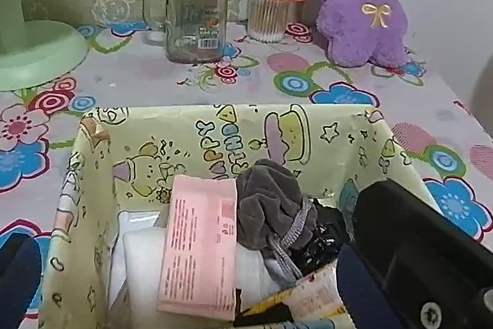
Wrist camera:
(1) Which way should the pale yellow fabric box seen at 127,158 slide to get closer to the centre of the photo, left or right?
Solution: right
(2) If you read the photo like a line of Hebrew text, does the pale yellow fabric box seen at 127,158 come after or before the middle?
Solution: after
